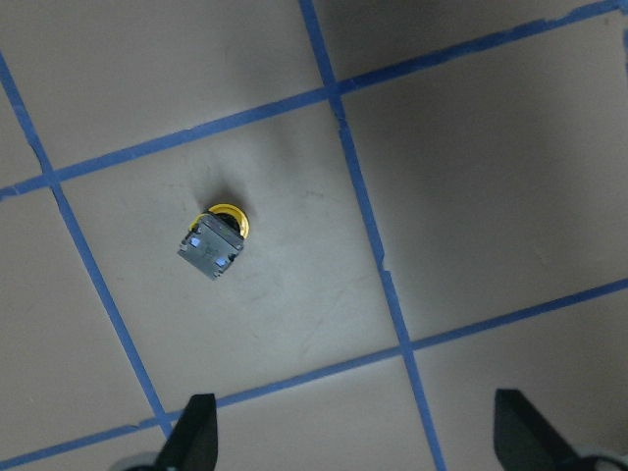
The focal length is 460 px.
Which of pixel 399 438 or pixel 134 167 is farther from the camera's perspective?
pixel 399 438

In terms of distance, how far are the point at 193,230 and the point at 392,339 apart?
21.5 cm

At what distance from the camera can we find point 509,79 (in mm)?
370

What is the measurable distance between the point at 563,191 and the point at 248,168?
274 millimetres

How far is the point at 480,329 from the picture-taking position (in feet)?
1.439

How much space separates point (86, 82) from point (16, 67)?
0.051 metres

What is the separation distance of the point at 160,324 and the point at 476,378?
309 mm

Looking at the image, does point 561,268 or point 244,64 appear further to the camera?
point 561,268

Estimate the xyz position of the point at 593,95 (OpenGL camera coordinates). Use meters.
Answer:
(0.224, 0.116, -0.378)

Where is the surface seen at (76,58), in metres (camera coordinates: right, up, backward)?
(-0.185, 0.133, -0.345)

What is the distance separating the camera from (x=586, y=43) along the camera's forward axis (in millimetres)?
365

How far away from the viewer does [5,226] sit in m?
0.380

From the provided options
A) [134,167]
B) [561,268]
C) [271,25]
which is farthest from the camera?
[561,268]

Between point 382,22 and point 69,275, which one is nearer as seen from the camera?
point 382,22

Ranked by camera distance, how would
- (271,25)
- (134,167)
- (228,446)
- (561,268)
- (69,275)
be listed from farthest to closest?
1. (228,446)
2. (561,268)
3. (69,275)
4. (134,167)
5. (271,25)

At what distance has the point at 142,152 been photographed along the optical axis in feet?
1.213

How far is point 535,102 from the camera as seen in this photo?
1.237 ft

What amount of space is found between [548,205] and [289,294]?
0.243 metres

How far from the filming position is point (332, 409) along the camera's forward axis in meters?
0.457

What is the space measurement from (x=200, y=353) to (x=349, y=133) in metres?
0.243

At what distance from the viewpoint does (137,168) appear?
37.4 centimetres

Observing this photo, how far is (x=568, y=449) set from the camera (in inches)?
4.21

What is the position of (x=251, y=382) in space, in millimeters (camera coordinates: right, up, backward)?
(-68, -142, -443)
